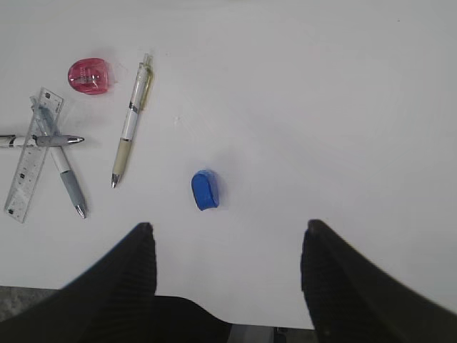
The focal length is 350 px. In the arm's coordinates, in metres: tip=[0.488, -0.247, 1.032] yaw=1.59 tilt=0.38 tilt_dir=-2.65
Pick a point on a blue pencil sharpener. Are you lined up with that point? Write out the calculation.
Blue pencil sharpener: pixel (205, 190)
Where the gripper would land: (264, 160)
Error right in the image ≈ -0.055 m
Error up in the image ≈ -0.026 m
Image right, in the arm's axes = (cos(yaw), sin(yaw)) = (cos(1.59), sin(1.59)) = (-0.019, 1.000)
Image up, in the arm's axes = (-sin(yaw), cos(yaw)) = (-1.000, -0.019)
Move = error right × image right + error up × image up = -0.055 × (-0.019, 1.000) + (-0.026) × (-1.000, -0.019) = (0.027, -0.055) m
New position = tip + move = (0.488, -0.247) + (0.027, -0.055) = (0.515, -0.302) m
Length of the move = √(0.027² + (-0.055)²) = 0.061 m
Lined up (within 0.02 m)? 0.061 ≥ 0.02, so no
